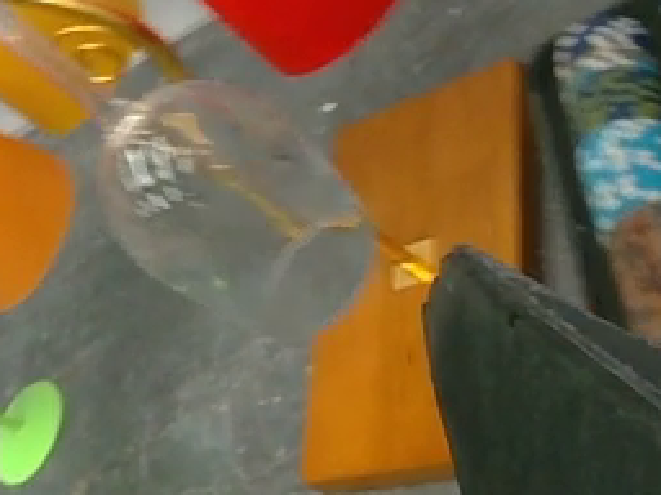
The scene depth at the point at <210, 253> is 361 millimeters.
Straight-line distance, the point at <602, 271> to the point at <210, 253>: 173 millimeters.
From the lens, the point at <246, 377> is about 648 millimeters away.
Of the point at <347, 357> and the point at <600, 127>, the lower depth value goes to the point at <600, 127>.
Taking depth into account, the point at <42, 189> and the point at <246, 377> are 197 millimeters apart.
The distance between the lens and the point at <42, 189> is 499 millimeters.
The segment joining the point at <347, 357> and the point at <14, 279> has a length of 175 millimeters.
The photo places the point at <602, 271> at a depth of 461 millimeters.
